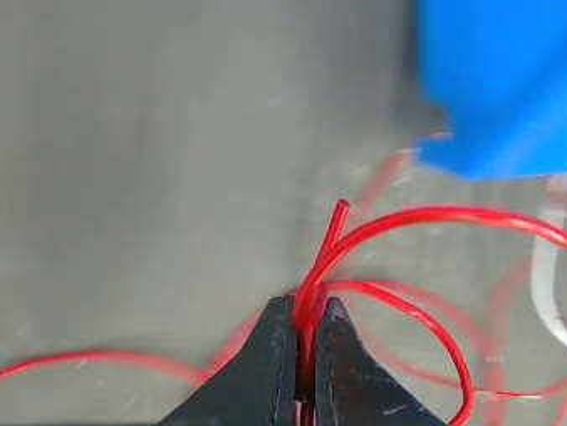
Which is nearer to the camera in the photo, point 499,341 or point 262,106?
point 262,106

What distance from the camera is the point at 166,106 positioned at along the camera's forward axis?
20.2 cm

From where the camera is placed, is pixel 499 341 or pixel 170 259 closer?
pixel 170 259

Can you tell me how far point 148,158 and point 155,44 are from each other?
0.112 ft

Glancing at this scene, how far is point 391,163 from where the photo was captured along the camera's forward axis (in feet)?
0.73

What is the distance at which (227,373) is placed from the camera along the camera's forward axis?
3.83 inches

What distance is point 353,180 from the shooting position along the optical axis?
0.722 feet

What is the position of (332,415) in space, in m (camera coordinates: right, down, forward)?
(0.006, 0.025, 0.081)

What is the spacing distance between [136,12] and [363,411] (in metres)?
0.15

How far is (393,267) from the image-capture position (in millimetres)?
230

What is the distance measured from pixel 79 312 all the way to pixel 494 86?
0.460 feet

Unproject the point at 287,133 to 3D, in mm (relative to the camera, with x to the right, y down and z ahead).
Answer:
(1, -25, 212)

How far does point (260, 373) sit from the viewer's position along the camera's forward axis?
0.316 feet

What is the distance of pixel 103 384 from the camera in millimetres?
214

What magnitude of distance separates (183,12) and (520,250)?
0.14 m

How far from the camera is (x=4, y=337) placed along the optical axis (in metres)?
0.20

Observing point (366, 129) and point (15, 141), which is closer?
point (15, 141)

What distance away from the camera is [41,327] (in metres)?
0.21

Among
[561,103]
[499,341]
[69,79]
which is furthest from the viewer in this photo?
[499,341]

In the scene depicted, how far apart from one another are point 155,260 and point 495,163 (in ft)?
0.36

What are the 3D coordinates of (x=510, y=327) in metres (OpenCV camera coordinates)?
(0.087, 0.044, 0.246)

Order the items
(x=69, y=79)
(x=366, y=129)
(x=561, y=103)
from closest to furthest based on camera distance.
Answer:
1. (x=561, y=103)
2. (x=69, y=79)
3. (x=366, y=129)

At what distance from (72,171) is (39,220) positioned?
18mm
